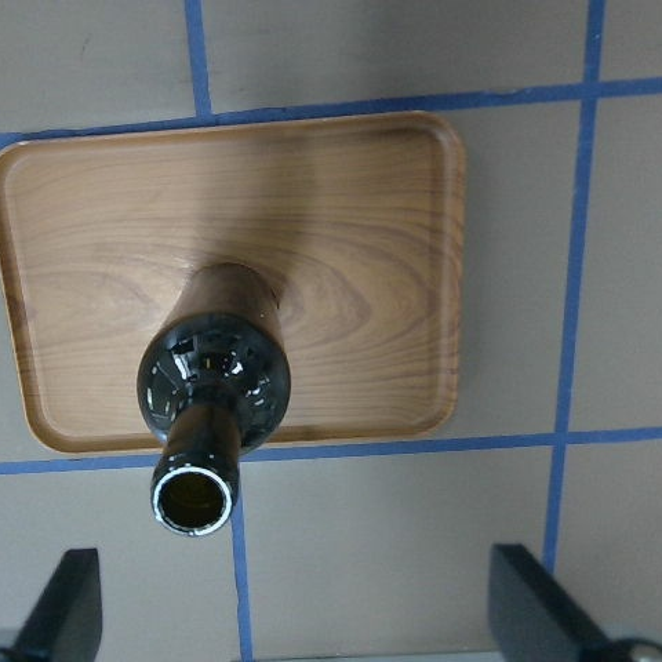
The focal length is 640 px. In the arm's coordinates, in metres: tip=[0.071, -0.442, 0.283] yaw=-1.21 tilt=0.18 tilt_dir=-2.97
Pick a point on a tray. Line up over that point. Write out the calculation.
Tray: at (342, 207)
Spot straight below the gripper: (278, 382)
Error right in the picture ≈ 0.045 m
Error up in the picture ≈ 0.061 m
Picture right, in the arm's axes = (cos(yaw), sin(yaw)) = (cos(-1.21), sin(-1.21)) = (0.353, -0.936)
Picture up, in the arm's axes = (-sin(yaw), cos(yaw)) = (0.936, 0.353)
Move = error right × picture right + error up × picture up = 0.045 × (0.353, -0.936) + 0.061 × (0.936, 0.353) = (0.073, -0.021) m
Goal = tip + move = (0.071, -0.442) + (0.073, -0.021) = (0.144, -0.463) m
Length of the move = √(0.073² + (-0.021)²) = 0.076 m
Lined up before moving (within 0.02 m)? 0.076 ≥ 0.02, so no
